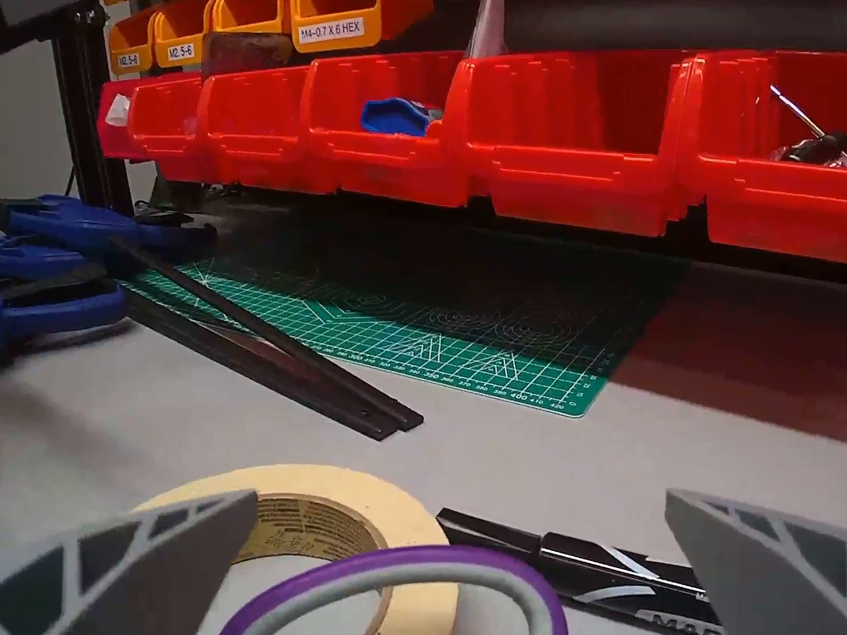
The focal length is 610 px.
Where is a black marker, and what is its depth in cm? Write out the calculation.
Pixel: (620, 585)
Edges: (576, 604), (594, 543)
Apparent size = sqrt((594 - 576)^2 + (604 - 543)^2) = 64 px
Physical size ≈ 1.9 cm
Depth = focal length * physical size / apparent size = 610 * 1.9 / 64 = 18.1 cm
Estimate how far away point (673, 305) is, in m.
0.402
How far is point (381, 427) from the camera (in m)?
0.273
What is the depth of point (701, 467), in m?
0.242
